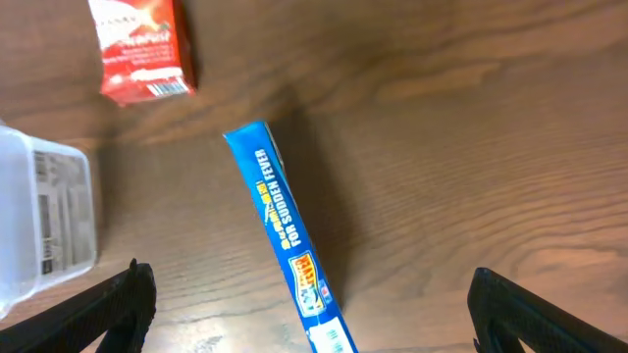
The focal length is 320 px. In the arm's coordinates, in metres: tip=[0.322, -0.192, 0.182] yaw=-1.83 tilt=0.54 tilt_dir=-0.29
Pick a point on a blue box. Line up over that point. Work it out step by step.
Blue box: pixel (286, 235)
Where the gripper would land: (308, 253)
Offset right in the picture ≈ -0.014 m
Offset up in the picture ≈ 0.010 m
Picture right, in the arm's axes = (cos(yaw), sin(yaw)) = (cos(-1.83), sin(-1.83)) = (-0.256, -0.967)
Picture up, in the arm's axes = (-sin(yaw), cos(yaw)) = (0.967, -0.256)
Move = offset right · picture right + offset up · picture up = -0.014 · (-0.256, -0.967) + 0.010 · (0.967, -0.256) = (0.013, 0.011) m
Target = tip + move = (0.322, -0.192) + (0.013, 0.011) = (0.335, -0.181) m
Length of the move = √(0.013² + 0.011²) = 0.017 m
Lined up before the move (within 0.02 m)? 0.017 < 0.02, so yes
